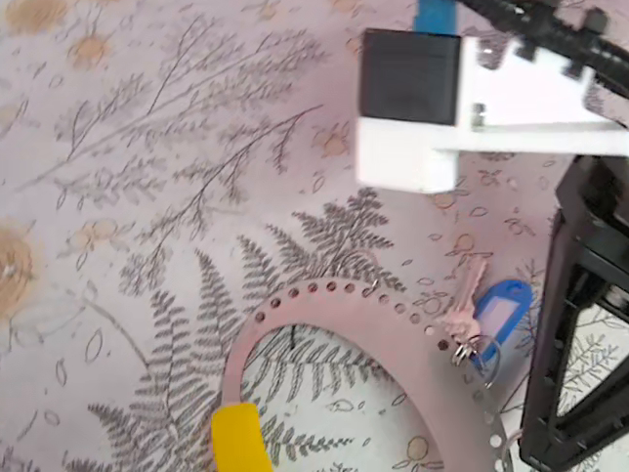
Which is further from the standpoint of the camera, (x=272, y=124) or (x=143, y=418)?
(x=272, y=124)

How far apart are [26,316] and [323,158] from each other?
0.133m

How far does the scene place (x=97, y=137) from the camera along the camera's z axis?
33.9 cm

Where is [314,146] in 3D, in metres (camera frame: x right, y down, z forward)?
(0.003, -0.042, 0.333)

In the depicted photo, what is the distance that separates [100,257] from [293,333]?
8.8cm

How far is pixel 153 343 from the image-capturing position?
29.3 centimetres

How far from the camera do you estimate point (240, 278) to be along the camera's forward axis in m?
0.303

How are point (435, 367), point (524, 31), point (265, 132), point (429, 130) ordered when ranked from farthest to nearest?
1. point (265, 132)
2. point (435, 367)
3. point (429, 130)
4. point (524, 31)

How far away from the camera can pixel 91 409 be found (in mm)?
283

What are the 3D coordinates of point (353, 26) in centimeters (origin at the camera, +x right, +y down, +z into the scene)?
(2.3, -11.1, 36.9)

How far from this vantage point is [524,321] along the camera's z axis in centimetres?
28.4

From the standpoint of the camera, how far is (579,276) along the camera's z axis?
7.34 inches

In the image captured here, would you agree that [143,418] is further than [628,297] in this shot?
Yes

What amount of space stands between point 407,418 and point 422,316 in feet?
0.125

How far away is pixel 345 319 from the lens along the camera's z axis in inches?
10.98

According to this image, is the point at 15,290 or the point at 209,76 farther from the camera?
the point at 209,76

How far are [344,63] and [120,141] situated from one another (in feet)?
0.375

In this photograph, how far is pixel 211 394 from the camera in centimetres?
28.2

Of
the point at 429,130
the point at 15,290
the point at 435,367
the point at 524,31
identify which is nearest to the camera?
the point at 524,31

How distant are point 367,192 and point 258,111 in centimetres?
7.0

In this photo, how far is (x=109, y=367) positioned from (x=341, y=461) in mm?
96

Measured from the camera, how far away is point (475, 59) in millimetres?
181

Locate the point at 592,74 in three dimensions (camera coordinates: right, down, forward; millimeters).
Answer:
(80, -43, 175)
